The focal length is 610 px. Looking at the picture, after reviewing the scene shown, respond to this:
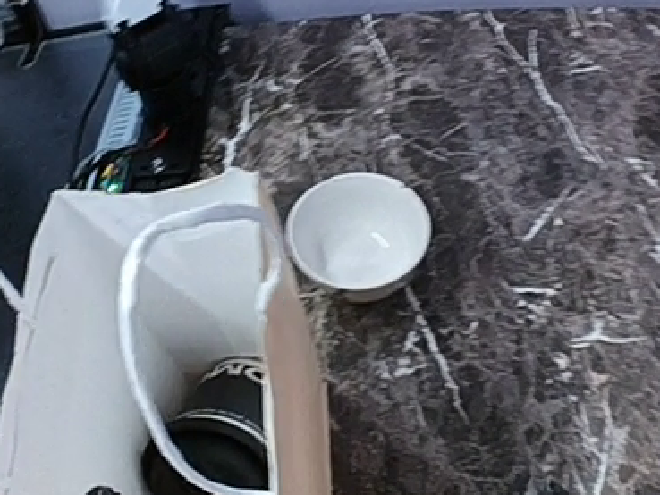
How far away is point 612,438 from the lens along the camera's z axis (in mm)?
445

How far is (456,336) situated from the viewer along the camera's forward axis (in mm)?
508

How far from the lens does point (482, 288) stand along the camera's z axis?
531 millimetres

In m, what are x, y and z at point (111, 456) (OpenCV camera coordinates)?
(-0.116, 0.113, 0.303)

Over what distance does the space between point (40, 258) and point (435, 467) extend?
13.08 inches

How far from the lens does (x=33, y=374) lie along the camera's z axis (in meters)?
0.236

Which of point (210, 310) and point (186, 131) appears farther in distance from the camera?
point (186, 131)

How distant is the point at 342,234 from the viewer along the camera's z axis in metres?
0.545

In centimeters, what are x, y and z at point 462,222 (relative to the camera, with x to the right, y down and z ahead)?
(12.5, -2.3, 57.2)

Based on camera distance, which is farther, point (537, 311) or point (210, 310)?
point (537, 311)

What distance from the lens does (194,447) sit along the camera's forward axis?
345 mm

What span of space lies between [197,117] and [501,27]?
397 mm

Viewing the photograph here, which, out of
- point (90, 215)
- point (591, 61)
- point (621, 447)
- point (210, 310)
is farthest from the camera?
point (591, 61)

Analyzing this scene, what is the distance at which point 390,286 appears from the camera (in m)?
0.481

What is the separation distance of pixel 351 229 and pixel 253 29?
36.7cm

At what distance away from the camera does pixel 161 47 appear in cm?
56.5

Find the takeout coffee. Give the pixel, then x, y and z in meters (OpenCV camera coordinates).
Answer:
(224,408), at (-0.064, 0.098, 0.361)

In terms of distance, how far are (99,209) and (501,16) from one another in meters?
0.631
